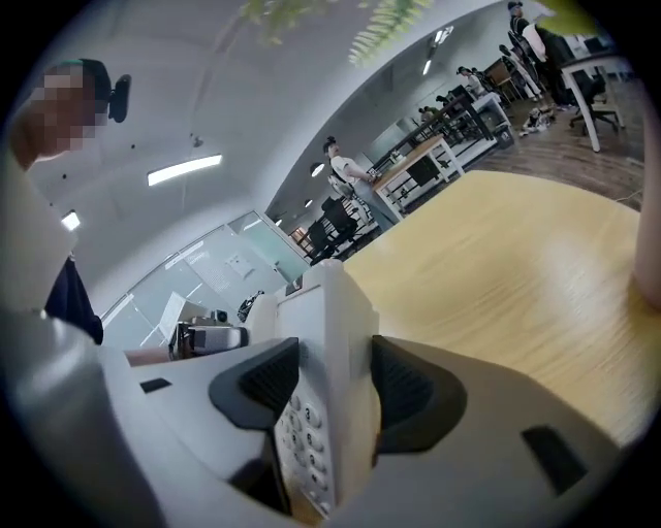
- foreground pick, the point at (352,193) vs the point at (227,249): point at (352,193)
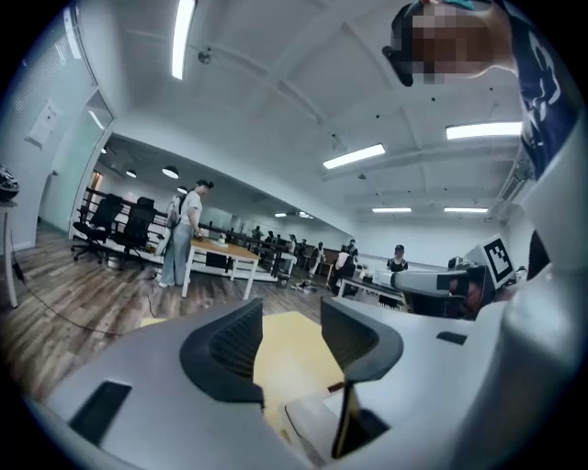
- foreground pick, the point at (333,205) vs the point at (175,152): point at (175,152)
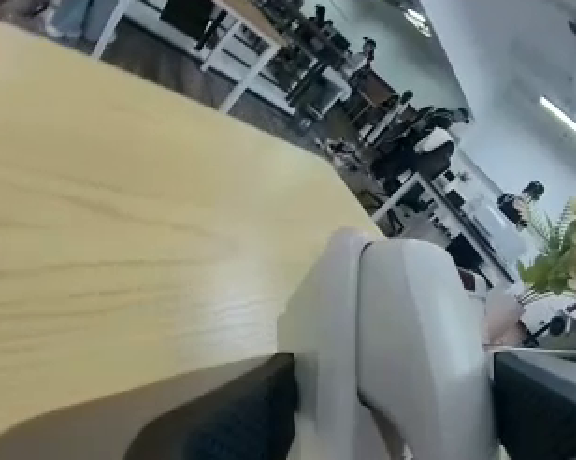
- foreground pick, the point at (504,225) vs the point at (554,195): point at (504,225)
